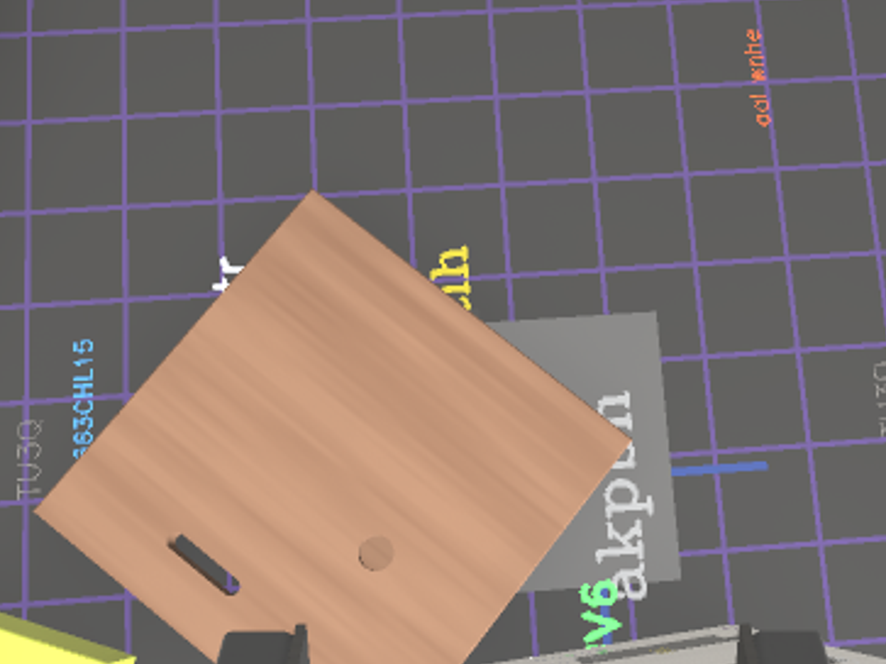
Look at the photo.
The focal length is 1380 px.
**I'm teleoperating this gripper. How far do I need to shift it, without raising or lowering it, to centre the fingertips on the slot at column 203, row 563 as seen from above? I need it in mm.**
77

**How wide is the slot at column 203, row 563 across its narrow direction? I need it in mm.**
5

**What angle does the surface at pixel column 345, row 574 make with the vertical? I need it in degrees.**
89

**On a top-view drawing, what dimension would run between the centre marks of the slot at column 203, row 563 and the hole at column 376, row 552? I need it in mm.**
46

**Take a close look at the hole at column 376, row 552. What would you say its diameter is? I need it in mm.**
10

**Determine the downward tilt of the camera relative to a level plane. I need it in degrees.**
81

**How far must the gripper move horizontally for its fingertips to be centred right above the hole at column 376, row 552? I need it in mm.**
34

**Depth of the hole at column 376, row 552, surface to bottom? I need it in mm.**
7

